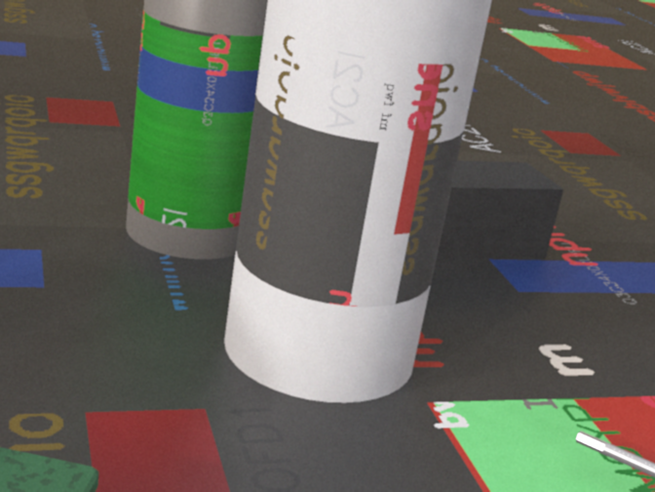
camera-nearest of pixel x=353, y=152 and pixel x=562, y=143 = pixel x=353, y=152
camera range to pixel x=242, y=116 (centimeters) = 45.4
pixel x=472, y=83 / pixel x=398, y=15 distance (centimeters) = 4.7
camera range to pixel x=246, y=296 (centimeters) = 38.4
